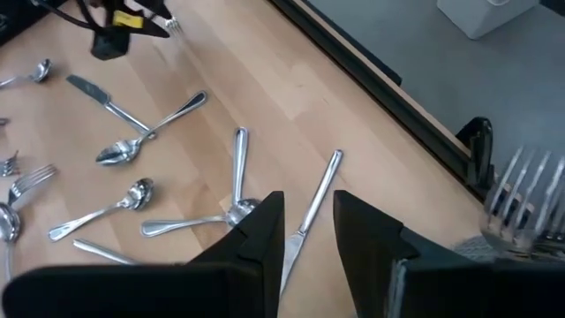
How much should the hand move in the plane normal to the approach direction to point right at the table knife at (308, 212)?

2.1 centimetres to the right, 12.8 centimetres down.

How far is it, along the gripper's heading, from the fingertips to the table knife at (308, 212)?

20.4 centimetres.

